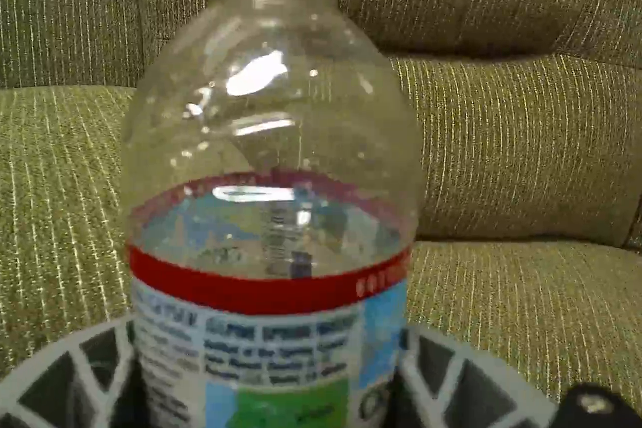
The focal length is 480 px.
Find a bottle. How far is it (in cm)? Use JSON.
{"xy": [269, 141], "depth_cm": 7.2}
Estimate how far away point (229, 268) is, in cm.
7.1
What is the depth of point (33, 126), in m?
0.309
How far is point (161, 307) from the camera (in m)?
0.078
